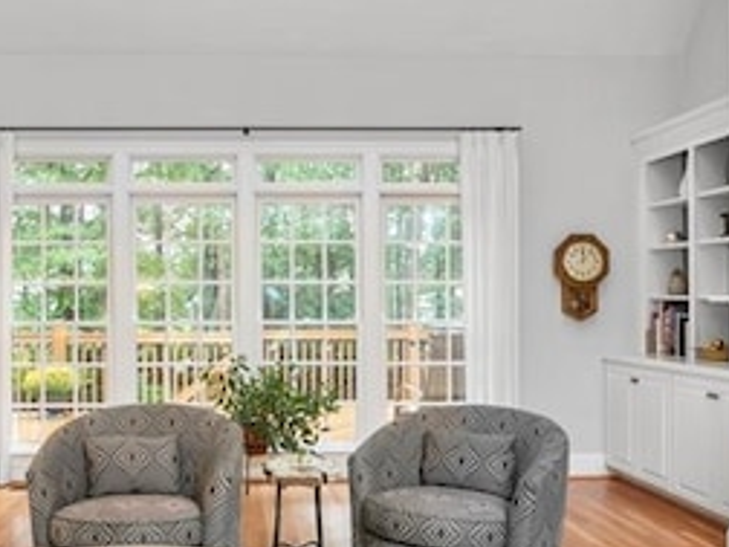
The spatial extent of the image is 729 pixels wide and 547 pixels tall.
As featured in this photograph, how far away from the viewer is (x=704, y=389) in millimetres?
5116

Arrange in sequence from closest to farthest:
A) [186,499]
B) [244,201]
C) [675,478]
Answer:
[186,499] → [675,478] → [244,201]

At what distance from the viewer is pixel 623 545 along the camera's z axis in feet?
15.0

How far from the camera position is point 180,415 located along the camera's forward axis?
3906mm

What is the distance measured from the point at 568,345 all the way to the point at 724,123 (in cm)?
184

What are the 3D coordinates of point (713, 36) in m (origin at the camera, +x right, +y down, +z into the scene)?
(2.27, -1.54, 6.33)

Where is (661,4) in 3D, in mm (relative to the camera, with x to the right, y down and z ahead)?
(1957, -1776, 6410)

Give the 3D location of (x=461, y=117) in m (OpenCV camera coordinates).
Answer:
(0.66, -1.09, 6.55)

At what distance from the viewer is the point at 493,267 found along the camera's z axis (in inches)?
250

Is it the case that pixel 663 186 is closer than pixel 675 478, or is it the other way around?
pixel 675 478

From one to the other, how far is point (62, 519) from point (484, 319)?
12.3 feet

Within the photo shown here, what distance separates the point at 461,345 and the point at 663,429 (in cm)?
155

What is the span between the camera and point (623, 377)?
6116 mm

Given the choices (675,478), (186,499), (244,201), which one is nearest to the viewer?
(186,499)

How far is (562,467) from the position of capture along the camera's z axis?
11.4 ft

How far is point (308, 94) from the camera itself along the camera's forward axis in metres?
6.40

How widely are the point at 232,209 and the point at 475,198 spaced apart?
174 centimetres

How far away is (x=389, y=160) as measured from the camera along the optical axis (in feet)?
21.4

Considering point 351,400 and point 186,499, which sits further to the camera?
point 351,400

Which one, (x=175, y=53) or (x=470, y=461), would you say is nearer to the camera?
(x=470, y=461)

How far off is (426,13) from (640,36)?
1.55 meters

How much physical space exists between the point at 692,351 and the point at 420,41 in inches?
110

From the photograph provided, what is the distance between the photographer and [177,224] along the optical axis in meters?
6.31
